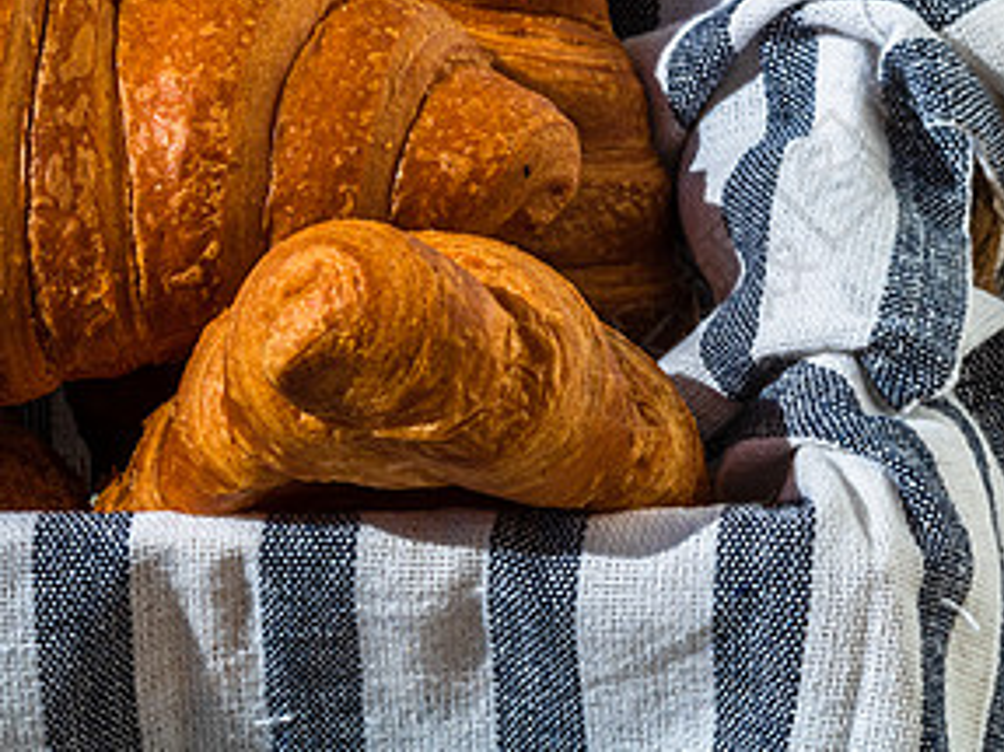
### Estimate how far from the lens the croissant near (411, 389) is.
46.1 cm

